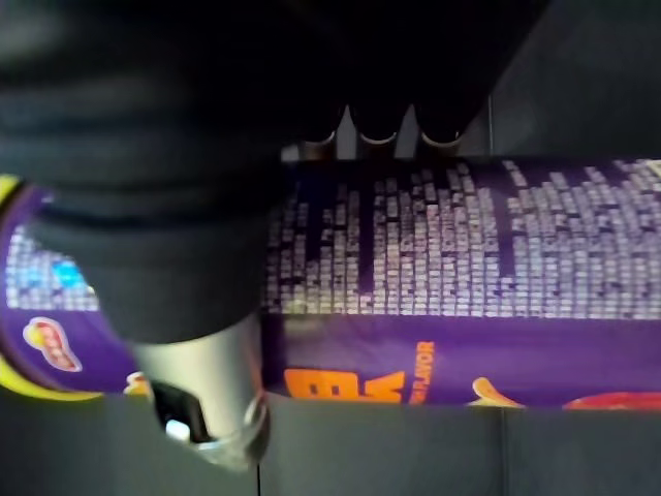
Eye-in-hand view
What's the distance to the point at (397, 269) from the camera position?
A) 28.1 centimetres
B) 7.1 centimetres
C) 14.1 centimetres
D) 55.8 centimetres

B)

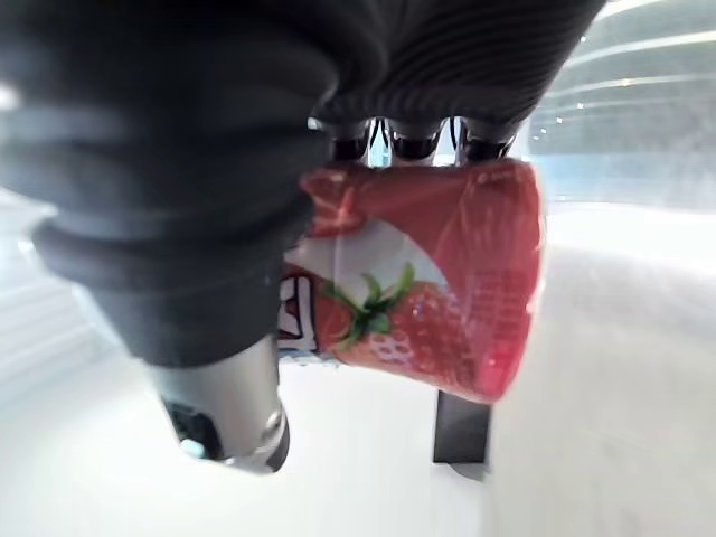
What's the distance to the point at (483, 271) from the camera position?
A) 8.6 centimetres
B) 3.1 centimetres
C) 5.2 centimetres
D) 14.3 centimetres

A)

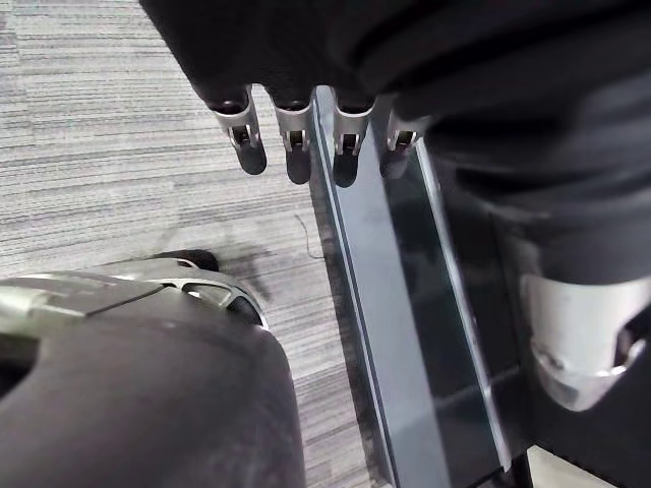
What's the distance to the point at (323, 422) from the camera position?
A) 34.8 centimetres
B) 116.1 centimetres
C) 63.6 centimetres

C)

